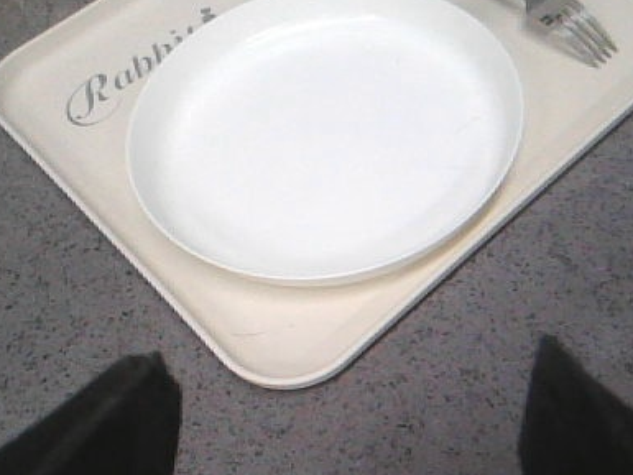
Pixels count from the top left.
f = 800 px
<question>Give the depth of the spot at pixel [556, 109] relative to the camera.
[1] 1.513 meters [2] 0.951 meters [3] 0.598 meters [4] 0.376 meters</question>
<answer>4</answer>
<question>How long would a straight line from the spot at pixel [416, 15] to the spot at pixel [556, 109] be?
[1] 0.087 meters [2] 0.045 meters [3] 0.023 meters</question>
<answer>1</answer>
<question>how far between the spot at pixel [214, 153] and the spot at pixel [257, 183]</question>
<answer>0.030 meters.</answer>
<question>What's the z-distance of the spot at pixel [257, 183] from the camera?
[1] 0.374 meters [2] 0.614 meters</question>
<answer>1</answer>
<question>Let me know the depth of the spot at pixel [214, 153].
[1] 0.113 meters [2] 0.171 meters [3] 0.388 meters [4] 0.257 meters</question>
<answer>3</answer>
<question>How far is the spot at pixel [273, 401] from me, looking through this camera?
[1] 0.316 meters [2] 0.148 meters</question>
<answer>1</answer>
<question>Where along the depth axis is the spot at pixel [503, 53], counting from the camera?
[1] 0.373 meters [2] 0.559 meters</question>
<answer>1</answer>
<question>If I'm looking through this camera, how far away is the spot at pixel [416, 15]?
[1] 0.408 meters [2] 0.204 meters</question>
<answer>1</answer>
